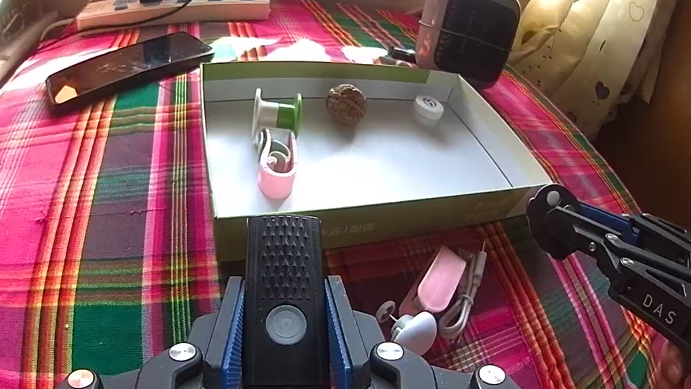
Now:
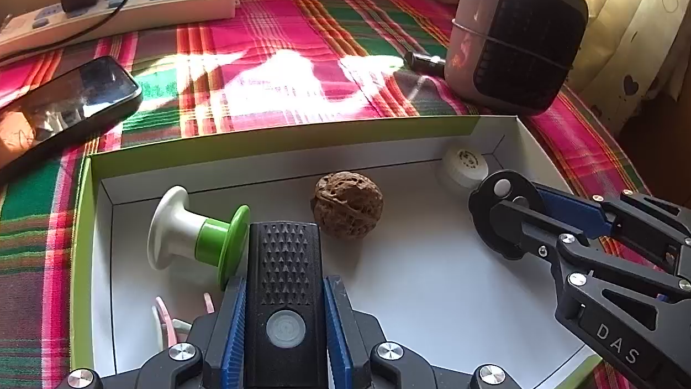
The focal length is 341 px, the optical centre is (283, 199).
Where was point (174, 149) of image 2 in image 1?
[248, 67]
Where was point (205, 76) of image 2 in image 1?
[254, 49]
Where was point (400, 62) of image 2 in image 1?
[384, 52]
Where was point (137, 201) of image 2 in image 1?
[220, 100]
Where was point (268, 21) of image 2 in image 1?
[292, 24]
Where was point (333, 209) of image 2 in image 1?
[338, 100]
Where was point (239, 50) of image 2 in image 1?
[274, 37]
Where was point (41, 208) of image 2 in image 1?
[149, 103]
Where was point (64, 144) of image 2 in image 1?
[160, 75]
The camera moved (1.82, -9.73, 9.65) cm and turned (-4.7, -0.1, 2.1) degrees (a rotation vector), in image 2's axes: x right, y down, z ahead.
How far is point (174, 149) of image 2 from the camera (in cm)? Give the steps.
Same point in image 1: (248, 67)
Lens distortion: too large to triangulate
Estimated depth ≈ 13.7 cm
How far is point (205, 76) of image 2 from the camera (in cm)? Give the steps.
Same point in image 1: (254, 49)
Lens distortion: too large to triangulate
Estimated depth ≈ 22.0 cm
